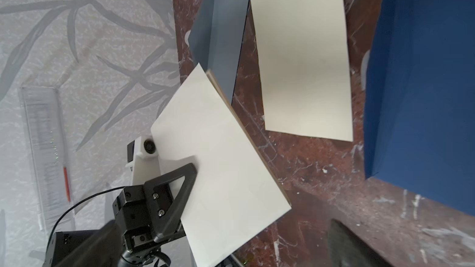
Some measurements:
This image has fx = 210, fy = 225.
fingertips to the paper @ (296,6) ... 276 millimeters
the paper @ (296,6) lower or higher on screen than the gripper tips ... higher
